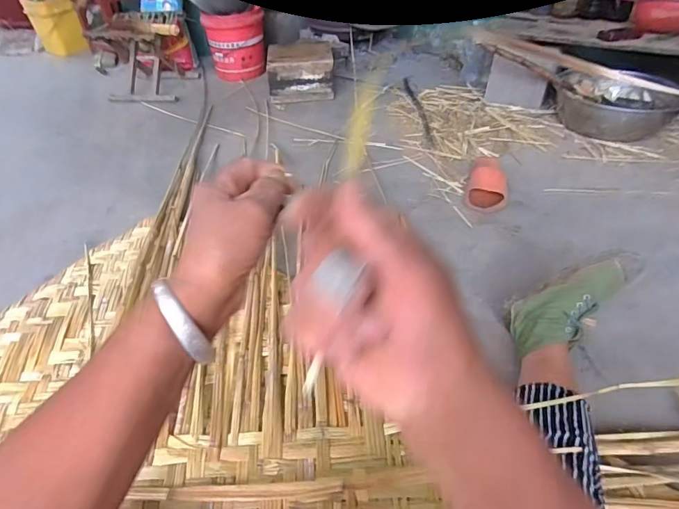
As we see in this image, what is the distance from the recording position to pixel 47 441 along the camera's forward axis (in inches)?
8.31

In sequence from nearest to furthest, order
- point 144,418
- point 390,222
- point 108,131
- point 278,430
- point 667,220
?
point 390,222, point 144,418, point 278,430, point 667,220, point 108,131

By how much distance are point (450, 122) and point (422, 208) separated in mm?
495

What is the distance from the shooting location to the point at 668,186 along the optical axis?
124.0cm

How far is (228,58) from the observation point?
1.876 m

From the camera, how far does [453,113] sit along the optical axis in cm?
157.6

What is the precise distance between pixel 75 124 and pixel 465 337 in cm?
197.5

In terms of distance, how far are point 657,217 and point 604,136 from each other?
1.410 feet

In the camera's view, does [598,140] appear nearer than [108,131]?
Yes

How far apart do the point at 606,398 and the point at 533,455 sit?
2.082 ft

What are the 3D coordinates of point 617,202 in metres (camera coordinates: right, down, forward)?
(0.742, -0.142, 1.190)

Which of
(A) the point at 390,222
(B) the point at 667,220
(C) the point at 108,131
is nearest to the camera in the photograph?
(A) the point at 390,222

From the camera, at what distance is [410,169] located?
4.341 feet

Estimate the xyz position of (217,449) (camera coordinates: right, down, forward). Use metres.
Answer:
(-0.192, 0.305, 0.640)

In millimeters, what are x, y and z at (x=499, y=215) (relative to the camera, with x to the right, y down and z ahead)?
(422, -103, 1150)

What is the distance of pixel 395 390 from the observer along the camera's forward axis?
208 mm

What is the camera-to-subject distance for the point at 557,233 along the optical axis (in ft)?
3.611

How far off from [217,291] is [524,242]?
3.211 ft

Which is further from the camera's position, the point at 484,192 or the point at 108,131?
the point at 108,131

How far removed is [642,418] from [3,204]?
161.2cm

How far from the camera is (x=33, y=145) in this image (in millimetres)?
1538

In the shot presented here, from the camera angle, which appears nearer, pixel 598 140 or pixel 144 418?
pixel 144 418

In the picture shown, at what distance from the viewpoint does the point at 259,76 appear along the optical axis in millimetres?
1948
